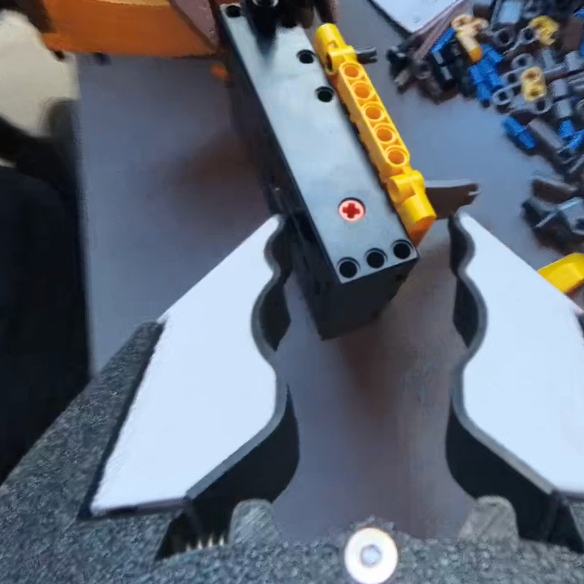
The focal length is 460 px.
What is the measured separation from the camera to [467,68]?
0.580 ft

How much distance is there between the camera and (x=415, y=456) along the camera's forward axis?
0.572ft

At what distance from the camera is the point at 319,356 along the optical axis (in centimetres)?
19.8

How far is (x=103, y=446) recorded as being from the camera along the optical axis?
75 mm

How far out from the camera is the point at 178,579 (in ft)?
0.179

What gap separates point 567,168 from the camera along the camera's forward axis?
5.98 inches

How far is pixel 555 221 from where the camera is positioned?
15.3 centimetres

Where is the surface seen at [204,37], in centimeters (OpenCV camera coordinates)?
(-2.8, -8.7, 15.8)

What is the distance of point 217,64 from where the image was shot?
228mm

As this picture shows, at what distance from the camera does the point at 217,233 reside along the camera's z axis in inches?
9.06
